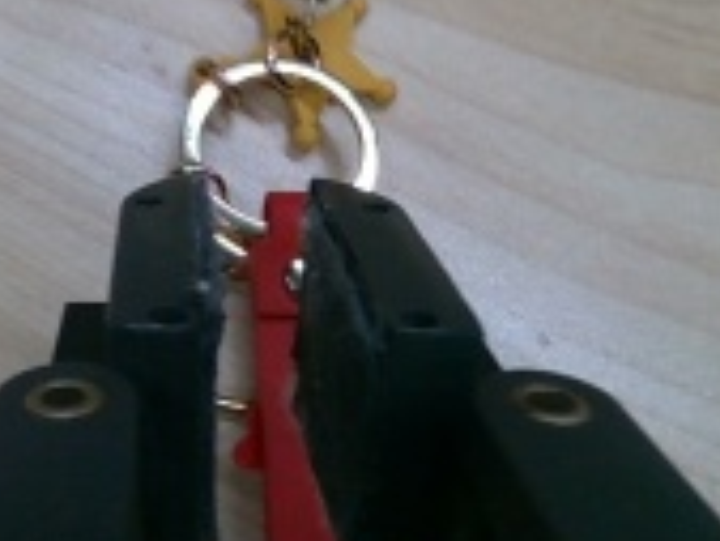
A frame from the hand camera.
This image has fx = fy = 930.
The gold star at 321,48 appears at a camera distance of 154 millimetres.
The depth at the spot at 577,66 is 171 millimetres.
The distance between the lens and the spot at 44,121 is 138 millimetres.
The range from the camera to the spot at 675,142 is 172 millimetres.
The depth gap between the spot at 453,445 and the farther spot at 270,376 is 37 millimetres.
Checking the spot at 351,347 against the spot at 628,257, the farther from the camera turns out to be the spot at 628,257.
